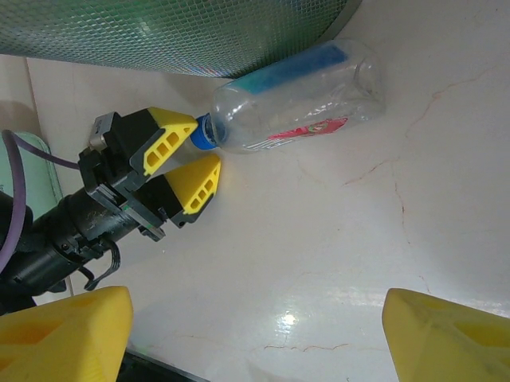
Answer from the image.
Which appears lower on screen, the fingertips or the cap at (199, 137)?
The fingertips.
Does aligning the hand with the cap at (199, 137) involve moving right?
No.
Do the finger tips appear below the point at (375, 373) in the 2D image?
No.
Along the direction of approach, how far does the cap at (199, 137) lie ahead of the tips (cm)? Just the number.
19.6
